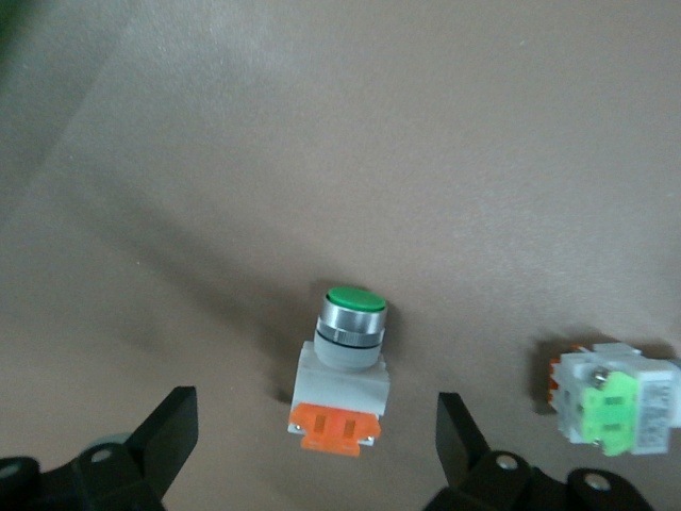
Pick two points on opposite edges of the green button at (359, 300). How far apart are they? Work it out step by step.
Real size ≈ 2.3 cm
Opposite edges: (328, 293), (385, 306)
Size in pixels = √((385 − 328)² + (306 − 293)²) = 58 px
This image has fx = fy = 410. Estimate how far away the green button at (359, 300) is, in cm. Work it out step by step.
Depth = focal length × real size ÷ size in pixels = 410 × 2.3 ÷ 58 = 16.3 cm
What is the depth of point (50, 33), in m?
0.159
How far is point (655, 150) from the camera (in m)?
0.169
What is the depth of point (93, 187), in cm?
17.0
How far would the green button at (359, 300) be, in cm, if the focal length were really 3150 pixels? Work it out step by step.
Depth = focal length × real size ÷ size in pixels = 3150 × 2.3 ÷ 58 = 124.9 cm
